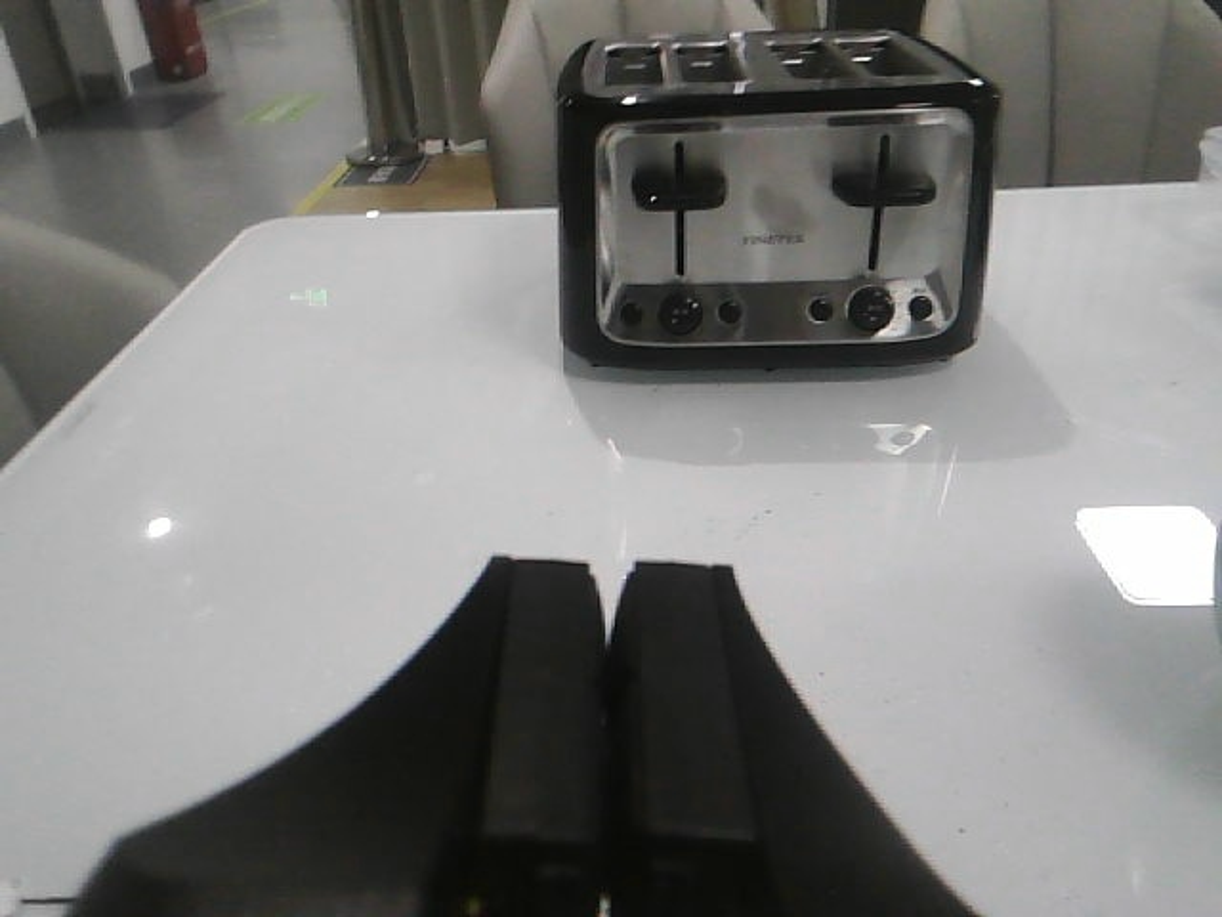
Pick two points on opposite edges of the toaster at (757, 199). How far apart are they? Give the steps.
Real span: about 24.8 cm
Endpoints: (560, 199), (990, 199)
Span in pixels = 990 - 560 = 430 px
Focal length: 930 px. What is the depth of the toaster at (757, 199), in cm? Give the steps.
Distance = focal length * real span / span in pixels = 930 * 24.8 / 430 = 53.6 cm
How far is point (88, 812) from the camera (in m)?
0.329
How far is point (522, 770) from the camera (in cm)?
7.9
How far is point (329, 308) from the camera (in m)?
0.718
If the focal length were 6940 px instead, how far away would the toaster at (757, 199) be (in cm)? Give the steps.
Distance = focal length * real span / span in pixels = 6940 * 24.8 / 430 = 400.3 cm
